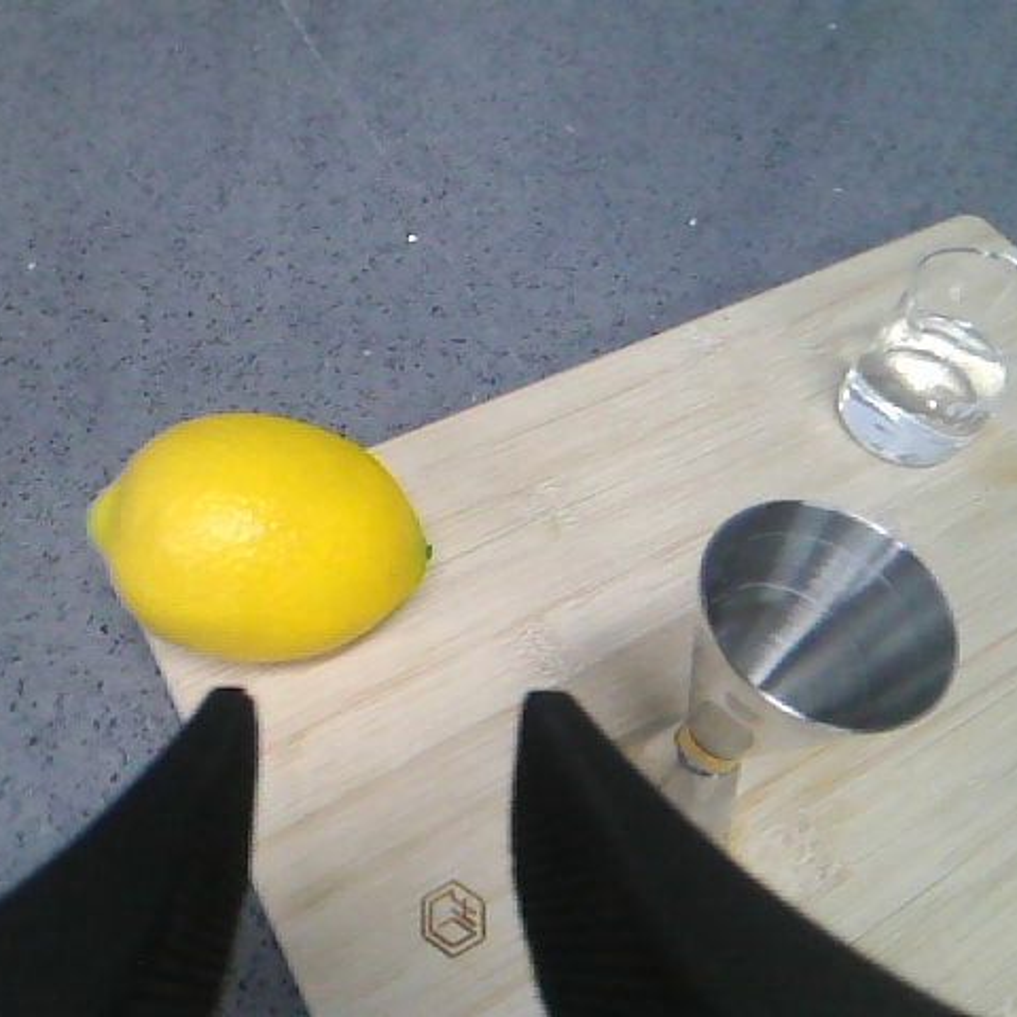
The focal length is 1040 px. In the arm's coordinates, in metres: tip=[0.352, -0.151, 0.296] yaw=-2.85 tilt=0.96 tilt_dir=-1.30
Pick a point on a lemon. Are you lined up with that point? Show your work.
Lemon: pixel (257, 539)
Going straight down, the gripper lands at: (339, 996)
Error right in the image ≈ -0.026 m
Error up in the image ≈ 0.091 m
Image right, in the arm's axes = (cos(yaw), sin(yaw)) = (cos(-2.85), sin(-2.85)) = (-0.958, -0.287)
Image up, in the arm's axes = (-sin(yaw), cos(yaw)) = (0.287, -0.958)
Move = error right × image right + error up × image up = -0.026 × (-0.958, -0.287) + 0.091 × (0.287, -0.958) = (0.051, -0.080) m
Goal = tip + move = (0.352, -0.151) + (0.051, -0.080) = (0.403, -0.231) m
Distance to move = √(0.051² + (-0.080)²) = 0.095 m
Lined up (within 0.02 m)? 0.095 ≥ 0.02, so no
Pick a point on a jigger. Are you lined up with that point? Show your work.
Jigger: pixel (827, 630)
Going straight down, the gripper lands at: (339, 996)
Error right in the image ≈ 0.092 m
Error up in the image ≈ 0.055 m
Image right, in the arm's axes = (cos(yaw), sin(yaw)) = (cos(-2.85), sin(-2.85)) = (-0.958, -0.287)
Image up, in the arm's axes = (-sin(yaw), cos(yaw)) = (0.287, -0.958)
Move = error right × image right + error up × image up = 0.092 × (-0.958, -0.287) + 0.055 × (0.287, -0.958) = (-0.072, -0.079) m
Goal = tip + move = (0.352, -0.151) + (-0.072, -0.079) = (0.280, -0.230) m
Distance to move = √((-0.072)² + (-0.079)²) = 0.107 m
Lined up (within 0.02 m)? 0.107 ≥ 0.02, so no
